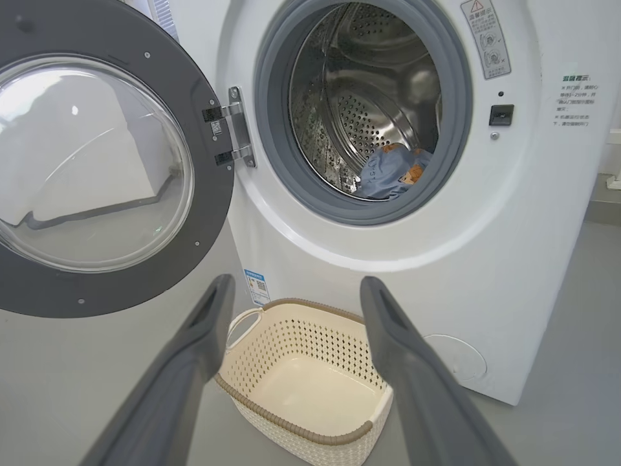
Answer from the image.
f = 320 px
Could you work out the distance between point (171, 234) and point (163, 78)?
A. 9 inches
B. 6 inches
A
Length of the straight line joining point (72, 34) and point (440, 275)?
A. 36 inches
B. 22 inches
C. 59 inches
B
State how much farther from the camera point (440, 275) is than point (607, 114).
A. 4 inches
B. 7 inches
B
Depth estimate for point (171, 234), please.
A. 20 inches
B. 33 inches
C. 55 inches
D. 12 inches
A
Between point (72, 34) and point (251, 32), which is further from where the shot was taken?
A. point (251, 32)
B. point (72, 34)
A
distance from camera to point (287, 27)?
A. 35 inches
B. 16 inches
B
